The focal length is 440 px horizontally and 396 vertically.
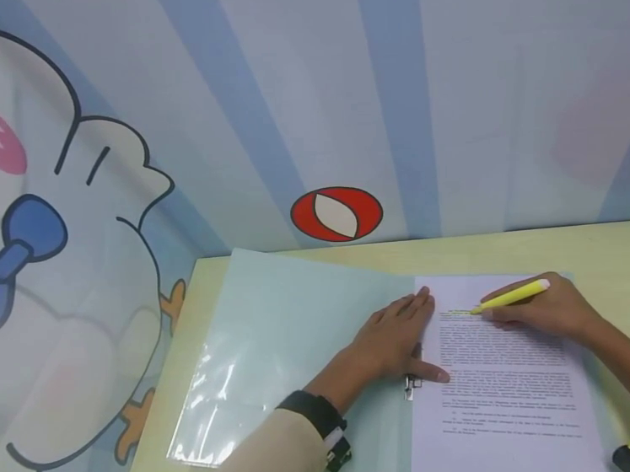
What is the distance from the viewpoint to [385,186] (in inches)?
24.06

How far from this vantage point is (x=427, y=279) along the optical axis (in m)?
0.654

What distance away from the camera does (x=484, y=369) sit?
0.547 meters

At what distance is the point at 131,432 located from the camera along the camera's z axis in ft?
1.971

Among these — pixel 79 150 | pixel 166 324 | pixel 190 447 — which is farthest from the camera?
pixel 166 324

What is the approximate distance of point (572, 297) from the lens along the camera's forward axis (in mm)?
499

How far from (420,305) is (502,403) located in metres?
0.168

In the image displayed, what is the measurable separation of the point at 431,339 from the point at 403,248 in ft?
0.604

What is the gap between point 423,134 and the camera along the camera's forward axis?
517mm

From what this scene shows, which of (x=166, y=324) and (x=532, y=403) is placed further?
(x=166, y=324)

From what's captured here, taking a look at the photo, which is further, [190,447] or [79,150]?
[79,150]

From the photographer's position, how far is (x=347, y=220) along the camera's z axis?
68.6 cm

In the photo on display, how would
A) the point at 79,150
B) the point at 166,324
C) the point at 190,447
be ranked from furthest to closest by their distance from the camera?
the point at 166,324 > the point at 79,150 > the point at 190,447

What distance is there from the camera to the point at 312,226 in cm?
69.6

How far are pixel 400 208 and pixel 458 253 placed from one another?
0.429 feet

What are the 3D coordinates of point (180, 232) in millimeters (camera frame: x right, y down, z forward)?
(-224, -6, 747)

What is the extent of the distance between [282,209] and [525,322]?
377 millimetres

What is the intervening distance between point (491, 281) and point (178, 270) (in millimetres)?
499

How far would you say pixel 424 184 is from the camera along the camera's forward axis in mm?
593

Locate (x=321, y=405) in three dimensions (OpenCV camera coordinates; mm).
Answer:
(7, 186, 433)

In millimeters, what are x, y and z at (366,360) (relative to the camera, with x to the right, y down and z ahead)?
(58, 154, 481)

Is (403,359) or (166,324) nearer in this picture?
(403,359)

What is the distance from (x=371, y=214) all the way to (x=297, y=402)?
13.26 inches
